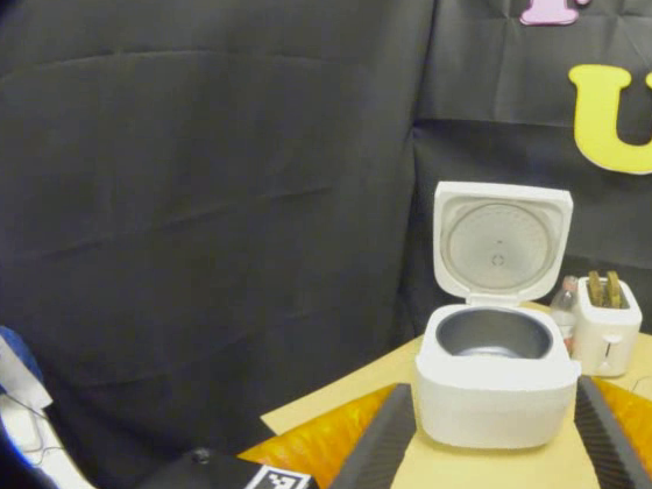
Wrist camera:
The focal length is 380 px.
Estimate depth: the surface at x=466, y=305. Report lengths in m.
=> Its depth is about 0.703 m.
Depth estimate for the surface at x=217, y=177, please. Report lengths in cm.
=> The depth is 89.3 cm.
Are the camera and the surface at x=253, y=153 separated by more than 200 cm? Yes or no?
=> no
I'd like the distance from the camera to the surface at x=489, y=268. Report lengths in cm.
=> Around 67.5 cm.
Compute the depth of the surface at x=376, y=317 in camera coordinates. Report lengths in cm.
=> Roughly 131.1 cm from the viewpoint.
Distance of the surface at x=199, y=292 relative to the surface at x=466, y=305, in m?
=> roughly 0.657 m
